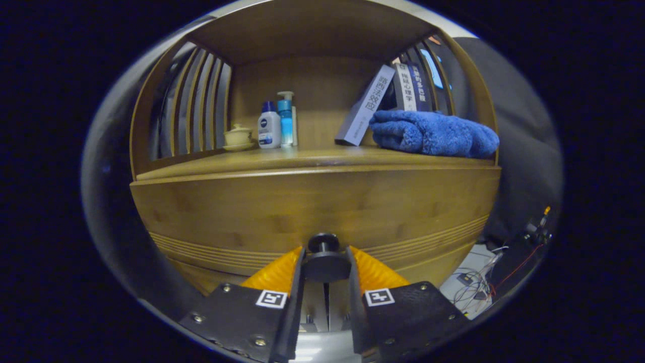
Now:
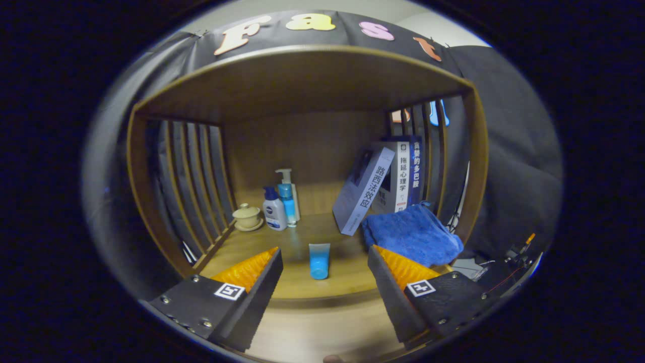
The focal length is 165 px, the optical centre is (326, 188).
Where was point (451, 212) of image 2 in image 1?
hidden
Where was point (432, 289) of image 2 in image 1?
on the gripper
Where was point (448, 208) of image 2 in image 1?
hidden
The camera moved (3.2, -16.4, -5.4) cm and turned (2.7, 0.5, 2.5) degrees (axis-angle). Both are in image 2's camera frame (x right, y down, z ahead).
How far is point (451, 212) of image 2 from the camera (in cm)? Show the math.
In image 1: hidden, so can't triangulate
Depth by eye ≈ 80.3 cm
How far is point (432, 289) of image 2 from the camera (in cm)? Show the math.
In image 1: it moves with the camera, so can't triangulate
Depth by eye ≈ 5.8 cm
